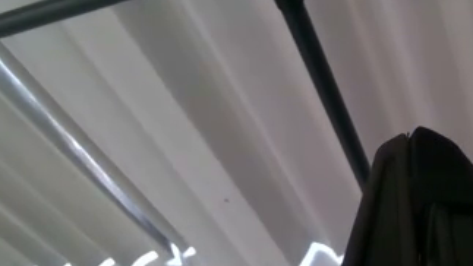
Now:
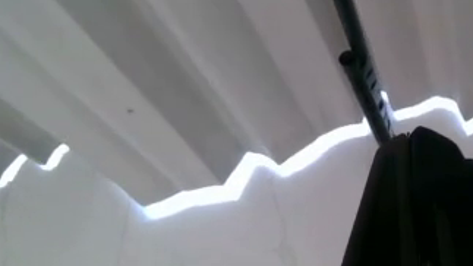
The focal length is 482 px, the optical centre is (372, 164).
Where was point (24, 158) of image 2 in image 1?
[112, 263]
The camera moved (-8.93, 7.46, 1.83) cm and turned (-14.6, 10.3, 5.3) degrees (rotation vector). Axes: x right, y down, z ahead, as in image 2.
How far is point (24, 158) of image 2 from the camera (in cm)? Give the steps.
In image 1: (112, 263)
Lens distortion: too large to triangulate
Estimated depth ≈ 162.7 cm
